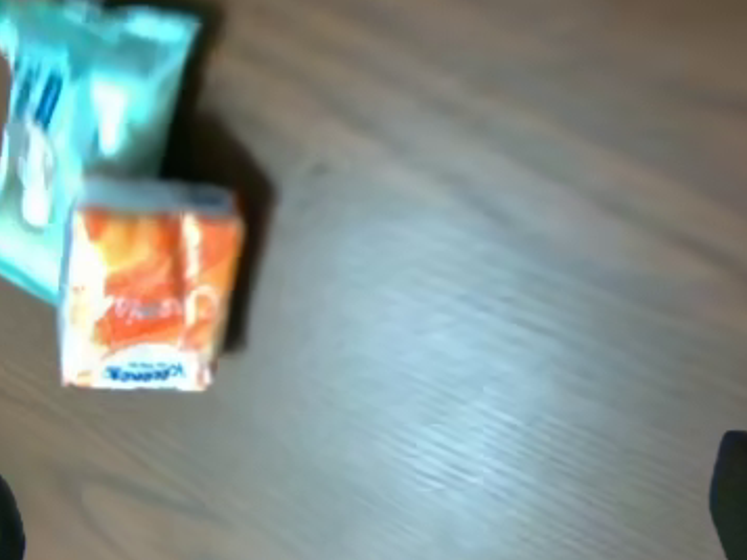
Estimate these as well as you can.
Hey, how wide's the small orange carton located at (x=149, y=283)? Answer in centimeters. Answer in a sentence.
Side to side, the width of the small orange carton located at (x=149, y=283) is about 5.3 centimeters.
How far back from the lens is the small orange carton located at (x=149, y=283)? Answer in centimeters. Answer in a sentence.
From where the picture was taken, the small orange carton located at (x=149, y=283) is about 21.6 centimeters away.
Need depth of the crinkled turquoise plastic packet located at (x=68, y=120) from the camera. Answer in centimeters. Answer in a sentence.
Seen from the camera, the crinkled turquoise plastic packet located at (x=68, y=120) lies at a depth of 20.9 centimeters.
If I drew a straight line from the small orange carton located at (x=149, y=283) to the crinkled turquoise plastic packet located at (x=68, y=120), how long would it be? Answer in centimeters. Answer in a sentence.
Between the small orange carton located at (x=149, y=283) and the crinkled turquoise plastic packet located at (x=68, y=120), the distance is 5.6 centimeters.
